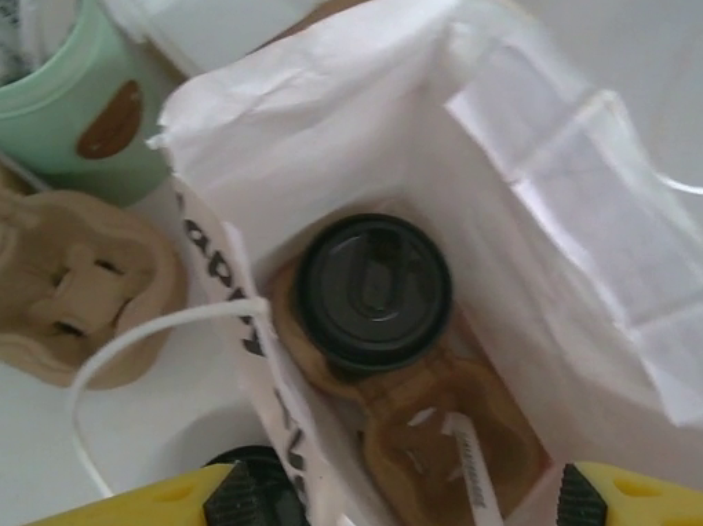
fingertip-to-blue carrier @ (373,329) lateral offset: Blue carrier not visible
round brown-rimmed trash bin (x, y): Can't see any round brown-rimmed trash bin
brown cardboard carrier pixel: (429,441)
